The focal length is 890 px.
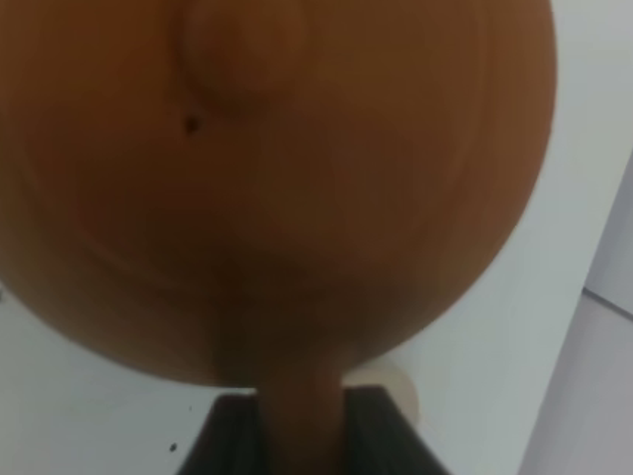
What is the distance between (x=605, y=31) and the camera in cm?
39.3

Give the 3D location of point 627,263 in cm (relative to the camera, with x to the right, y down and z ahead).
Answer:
(17.3, 1.4, 51.4)

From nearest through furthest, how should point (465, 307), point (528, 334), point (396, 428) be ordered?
point (396, 428) < point (465, 307) < point (528, 334)

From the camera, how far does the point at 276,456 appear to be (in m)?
0.105

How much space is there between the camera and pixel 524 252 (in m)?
0.434

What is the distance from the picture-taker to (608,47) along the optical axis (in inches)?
15.84

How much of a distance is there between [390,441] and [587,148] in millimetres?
361

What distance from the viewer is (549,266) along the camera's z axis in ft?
1.523

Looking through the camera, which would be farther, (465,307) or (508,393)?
(508,393)

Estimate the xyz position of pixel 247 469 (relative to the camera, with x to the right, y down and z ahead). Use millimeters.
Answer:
(-7, 24, 95)

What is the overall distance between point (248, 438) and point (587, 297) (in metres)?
0.467

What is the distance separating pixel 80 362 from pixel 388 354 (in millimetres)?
163

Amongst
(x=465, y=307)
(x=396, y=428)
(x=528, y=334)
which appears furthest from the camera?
(x=528, y=334)

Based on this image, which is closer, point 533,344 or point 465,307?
point 465,307

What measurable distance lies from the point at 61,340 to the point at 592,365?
0.387m

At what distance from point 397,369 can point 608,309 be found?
19.5 cm

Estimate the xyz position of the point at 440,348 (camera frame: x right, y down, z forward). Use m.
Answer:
(0.056, 0.050, 0.410)

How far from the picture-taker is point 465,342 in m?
0.427

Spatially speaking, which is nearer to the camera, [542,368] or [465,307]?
[465,307]

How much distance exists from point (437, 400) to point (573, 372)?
16.1cm

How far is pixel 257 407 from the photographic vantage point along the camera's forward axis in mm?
107

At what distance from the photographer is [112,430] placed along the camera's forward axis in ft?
0.892

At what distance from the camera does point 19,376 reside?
23.6cm
